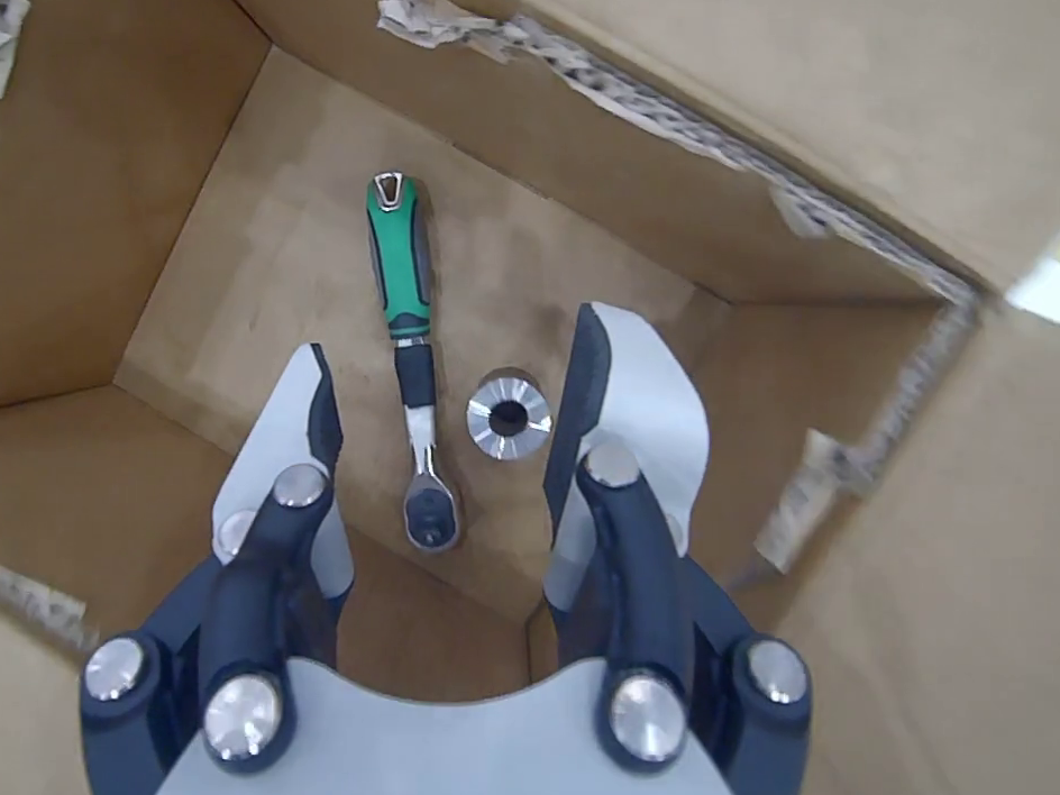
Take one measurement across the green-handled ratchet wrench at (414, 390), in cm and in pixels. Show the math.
Physical size ~ 20.4 cm
Edge pixels: (391, 172), (432, 552)
Size in pixels = sqrt((432 - 391)**2 + (552 - 172)**2) = 382 px
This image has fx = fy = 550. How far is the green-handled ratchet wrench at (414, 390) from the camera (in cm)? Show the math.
Depth = focal length * physical size / size in pixels = 550 * 20.4 / 382 = 29.4 cm
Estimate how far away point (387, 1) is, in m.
0.151
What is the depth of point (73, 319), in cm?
26.9
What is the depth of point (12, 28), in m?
0.171
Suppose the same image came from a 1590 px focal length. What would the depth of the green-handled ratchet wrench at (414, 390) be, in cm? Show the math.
Depth = focal length * physical size / size in pixels = 1590 * 20.4 / 382 = 84.9 cm
